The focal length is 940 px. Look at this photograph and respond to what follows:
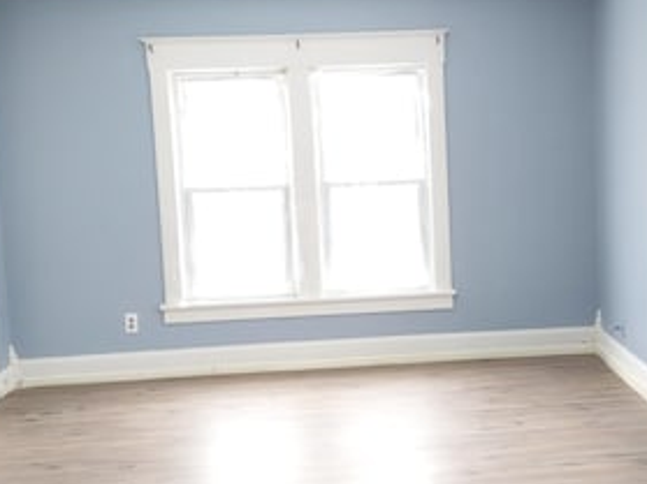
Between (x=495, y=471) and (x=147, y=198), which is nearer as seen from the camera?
(x=495, y=471)

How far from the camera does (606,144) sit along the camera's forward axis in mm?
5436

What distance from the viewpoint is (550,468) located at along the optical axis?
387cm

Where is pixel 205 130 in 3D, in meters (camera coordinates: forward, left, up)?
(5.86, 0.70, 0.67)

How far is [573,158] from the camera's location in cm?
574

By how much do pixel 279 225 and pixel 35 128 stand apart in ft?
4.98

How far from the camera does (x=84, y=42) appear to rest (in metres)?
5.77

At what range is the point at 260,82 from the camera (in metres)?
5.78

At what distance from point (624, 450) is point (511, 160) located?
2253 mm

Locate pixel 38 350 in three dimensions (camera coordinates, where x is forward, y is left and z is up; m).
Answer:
(6.00, 1.70, -0.66)

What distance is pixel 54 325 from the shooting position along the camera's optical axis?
598 cm

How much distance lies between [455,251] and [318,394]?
1289mm

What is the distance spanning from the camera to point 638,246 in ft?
16.0

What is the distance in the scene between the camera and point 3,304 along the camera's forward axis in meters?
5.87

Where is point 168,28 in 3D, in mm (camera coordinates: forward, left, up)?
(5733, 899, 1257)

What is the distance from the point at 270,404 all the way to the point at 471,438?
4.24ft

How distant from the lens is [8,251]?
5914mm

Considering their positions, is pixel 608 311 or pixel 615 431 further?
pixel 608 311

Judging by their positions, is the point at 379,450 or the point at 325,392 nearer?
the point at 379,450

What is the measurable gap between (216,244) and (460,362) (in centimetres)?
168

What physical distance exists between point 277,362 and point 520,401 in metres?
1.71
